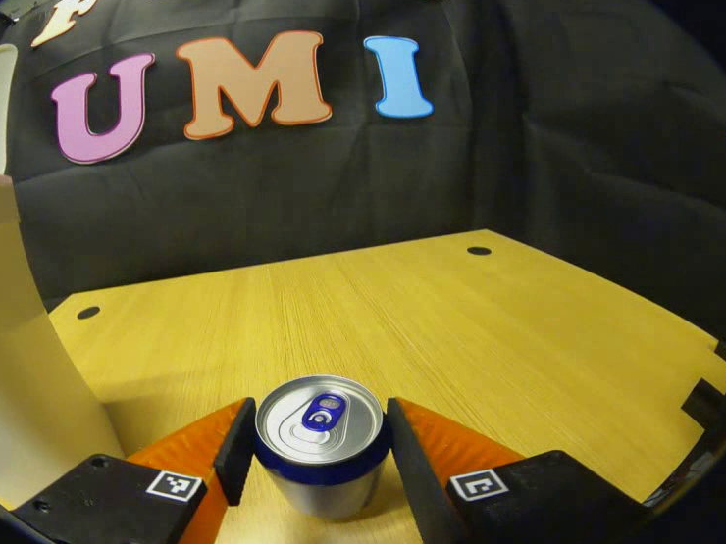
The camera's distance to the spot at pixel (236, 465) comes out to nine centimetres.
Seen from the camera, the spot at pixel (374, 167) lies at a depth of seventy-two centimetres.
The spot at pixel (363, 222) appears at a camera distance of seventy-nine centimetres.
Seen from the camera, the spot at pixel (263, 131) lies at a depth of sixty-one centimetres.
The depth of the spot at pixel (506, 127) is seventy-two centimetres.
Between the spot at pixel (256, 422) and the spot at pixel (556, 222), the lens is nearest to the spot at pixel (256, 422).
